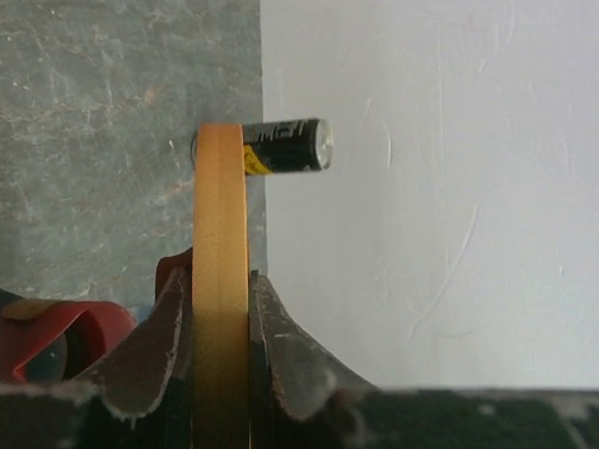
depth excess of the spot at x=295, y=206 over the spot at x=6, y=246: 45.1 cm
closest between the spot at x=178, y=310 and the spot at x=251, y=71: the spot at x=178, y=310
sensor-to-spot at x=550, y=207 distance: 70.8 cm
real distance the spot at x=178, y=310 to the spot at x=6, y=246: 32.7 cm
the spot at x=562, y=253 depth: 70.3 cm
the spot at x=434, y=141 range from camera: 75.5 cm
